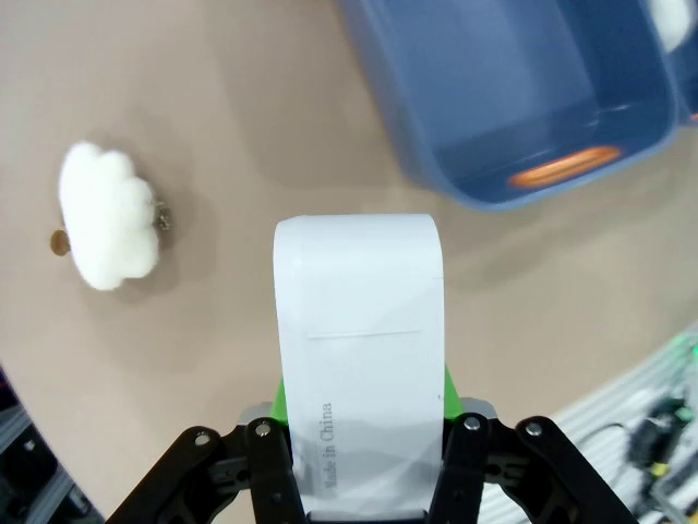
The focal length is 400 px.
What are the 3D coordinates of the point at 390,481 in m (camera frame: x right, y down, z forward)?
(0.012, 0.062, 0.102)

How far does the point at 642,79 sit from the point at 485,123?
0.132 meters

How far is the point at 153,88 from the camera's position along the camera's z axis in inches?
9.66

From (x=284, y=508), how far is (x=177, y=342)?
0.807ft

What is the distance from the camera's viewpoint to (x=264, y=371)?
29.9 centimetres

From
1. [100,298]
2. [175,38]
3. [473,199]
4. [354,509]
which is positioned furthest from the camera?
[100,298]

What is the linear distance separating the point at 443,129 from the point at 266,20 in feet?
0.497

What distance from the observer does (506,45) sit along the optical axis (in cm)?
25.5

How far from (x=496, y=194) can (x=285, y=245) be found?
0.484ft

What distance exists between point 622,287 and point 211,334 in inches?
14.63

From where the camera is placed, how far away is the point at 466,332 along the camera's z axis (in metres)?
0.308

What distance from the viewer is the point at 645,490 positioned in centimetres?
57.8

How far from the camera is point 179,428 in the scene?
305 millimetres

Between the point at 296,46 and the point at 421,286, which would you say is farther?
the point at 296,46

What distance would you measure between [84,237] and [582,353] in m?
0.426

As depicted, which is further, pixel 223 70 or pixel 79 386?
pixel 79 386

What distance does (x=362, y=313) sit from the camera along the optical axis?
0.333 ft

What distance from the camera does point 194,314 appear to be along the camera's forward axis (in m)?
0.285

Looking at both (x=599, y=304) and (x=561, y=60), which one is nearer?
(x=561, y=60)

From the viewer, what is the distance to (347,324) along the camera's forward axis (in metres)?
0.102

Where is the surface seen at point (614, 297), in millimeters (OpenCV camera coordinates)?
(254, 28, 318)

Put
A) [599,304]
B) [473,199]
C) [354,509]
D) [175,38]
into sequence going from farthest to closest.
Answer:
[599,304] → [175,38] → [473,199] → [354,509]

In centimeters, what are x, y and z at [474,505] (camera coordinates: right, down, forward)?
(2.7, 5.1, 7.2)
